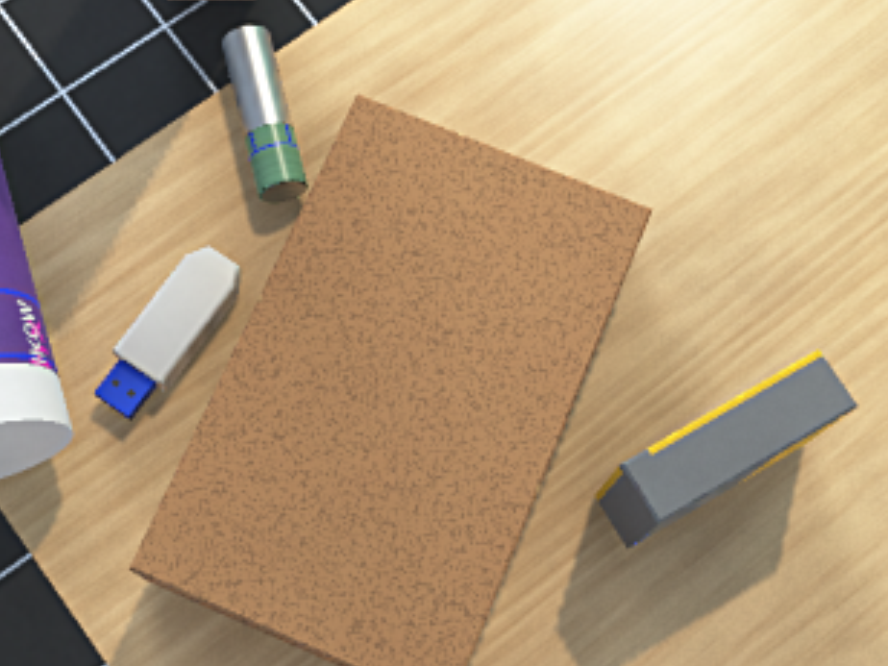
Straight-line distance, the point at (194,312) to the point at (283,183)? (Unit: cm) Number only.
4.4
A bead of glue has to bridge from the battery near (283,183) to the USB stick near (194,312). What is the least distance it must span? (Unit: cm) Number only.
2.0
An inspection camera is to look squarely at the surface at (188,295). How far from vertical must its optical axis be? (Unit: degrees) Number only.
0
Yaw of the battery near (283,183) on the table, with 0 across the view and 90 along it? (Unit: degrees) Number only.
75
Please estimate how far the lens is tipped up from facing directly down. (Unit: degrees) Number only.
17
